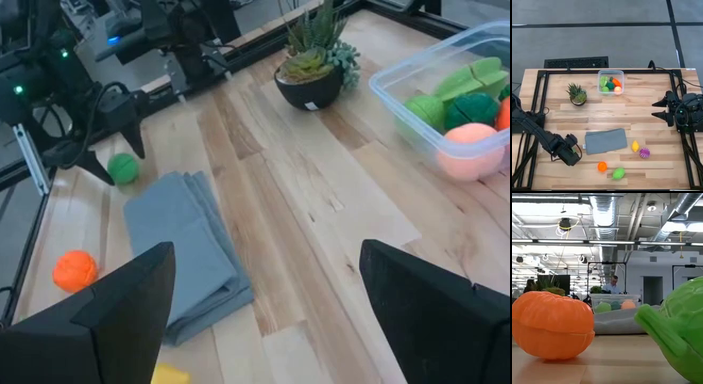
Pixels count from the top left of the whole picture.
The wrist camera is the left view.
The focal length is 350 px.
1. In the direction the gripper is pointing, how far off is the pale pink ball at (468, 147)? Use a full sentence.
The forward distance from the fingertips along the tool axis to the pale pink ball at (468, 147) is 0.190 meters.
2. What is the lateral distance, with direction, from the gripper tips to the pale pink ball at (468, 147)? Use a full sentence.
Compared with the fingertips, the pale pink ball at (468, 147) sits off to the side by 0.187 meters to the right.
